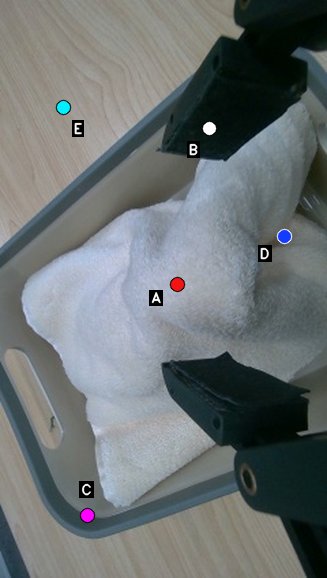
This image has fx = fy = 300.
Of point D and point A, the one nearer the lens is point A.
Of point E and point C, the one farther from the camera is point E.
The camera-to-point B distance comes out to 0.08 metres.
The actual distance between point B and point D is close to 0.11 metres.
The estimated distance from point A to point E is 0.27 metres.
